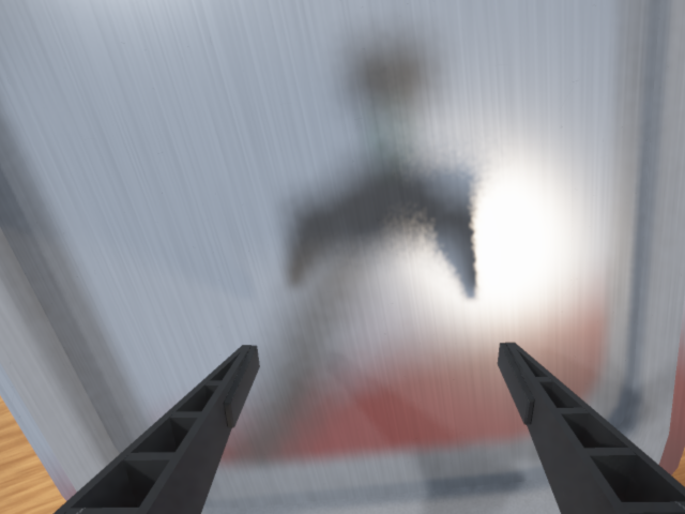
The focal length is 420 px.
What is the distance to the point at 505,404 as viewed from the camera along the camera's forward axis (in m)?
0.179

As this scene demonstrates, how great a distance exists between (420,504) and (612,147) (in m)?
0.174

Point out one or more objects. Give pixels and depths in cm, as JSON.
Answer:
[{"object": "tray", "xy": [331, 227], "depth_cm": 15.7}]

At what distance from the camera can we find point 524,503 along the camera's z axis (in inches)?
7.28

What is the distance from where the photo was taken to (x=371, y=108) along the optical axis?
0.140 meters

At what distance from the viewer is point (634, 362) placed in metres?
0.165

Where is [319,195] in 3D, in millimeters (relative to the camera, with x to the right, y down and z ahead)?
(-8, -22, 153)

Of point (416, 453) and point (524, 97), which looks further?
point (416, 453)

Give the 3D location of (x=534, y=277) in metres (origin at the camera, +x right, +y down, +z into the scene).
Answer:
(0.073, 0.008, 0.156)

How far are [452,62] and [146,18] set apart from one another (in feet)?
0.318

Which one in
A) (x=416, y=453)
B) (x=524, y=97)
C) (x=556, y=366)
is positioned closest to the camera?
(x=524, y=97)

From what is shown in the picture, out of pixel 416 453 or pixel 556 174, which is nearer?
pixel 556 174

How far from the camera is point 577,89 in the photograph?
0.131 metres

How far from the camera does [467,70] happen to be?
0.133 metres

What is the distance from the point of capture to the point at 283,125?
0.146 meters

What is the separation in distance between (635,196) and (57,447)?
0.793ft

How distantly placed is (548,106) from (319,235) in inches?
3.54

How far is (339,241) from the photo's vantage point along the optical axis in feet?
0.522
